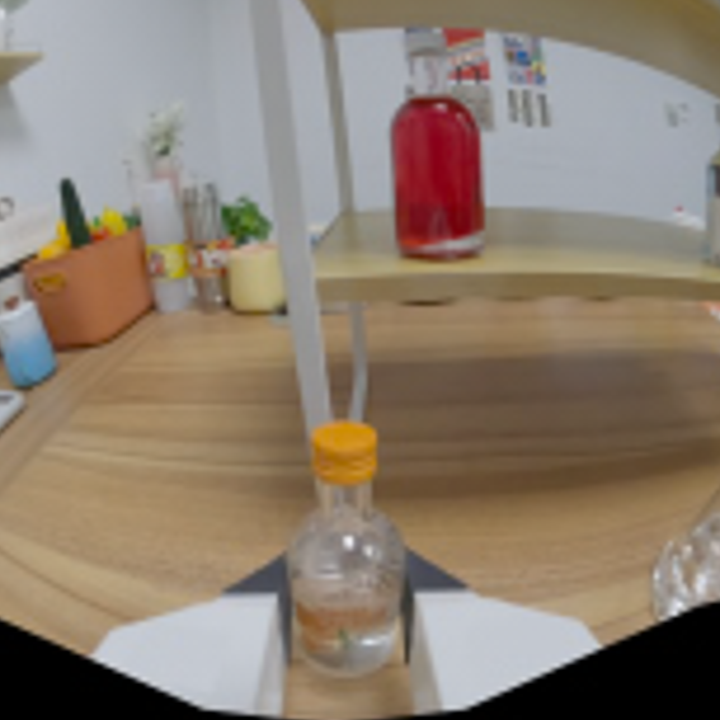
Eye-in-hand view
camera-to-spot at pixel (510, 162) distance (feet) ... 5.7
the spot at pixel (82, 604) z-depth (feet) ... 0.6
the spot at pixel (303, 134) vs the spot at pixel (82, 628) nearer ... spot at pixel (82, 628)
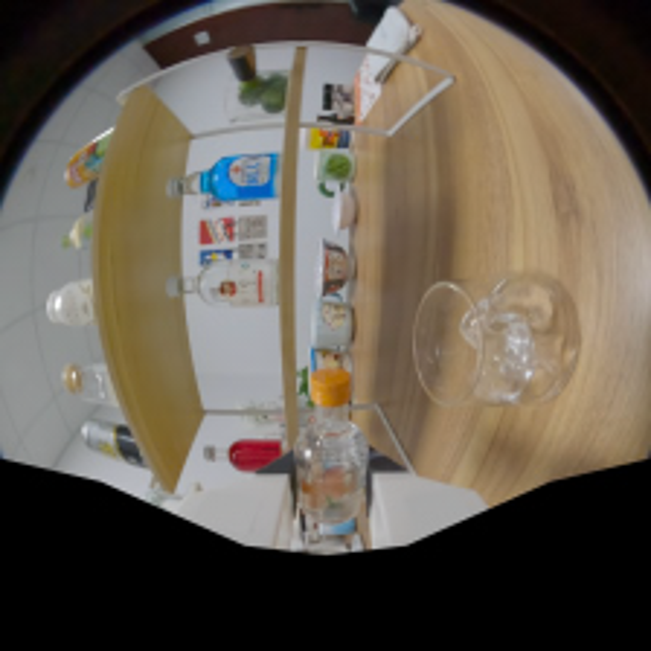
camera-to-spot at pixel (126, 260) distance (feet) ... 0.6
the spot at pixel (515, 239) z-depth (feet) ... 0.4
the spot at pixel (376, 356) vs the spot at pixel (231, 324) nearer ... spot at pixel (376, 356)
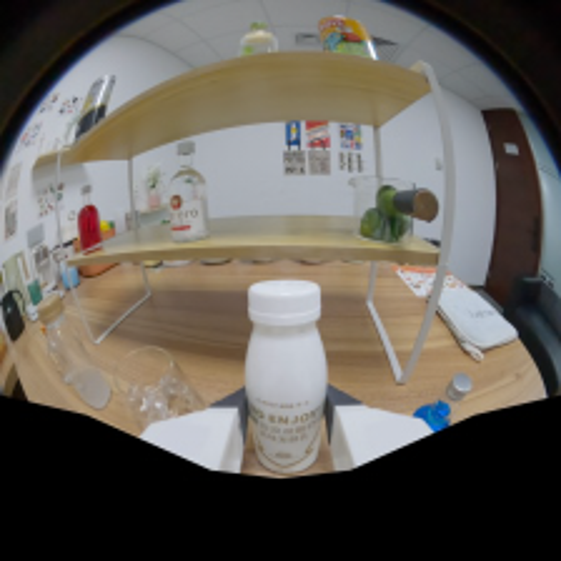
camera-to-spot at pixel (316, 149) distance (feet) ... 5.5
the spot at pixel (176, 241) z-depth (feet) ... 0.6
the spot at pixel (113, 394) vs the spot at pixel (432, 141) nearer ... spot at pixel (113, 394)
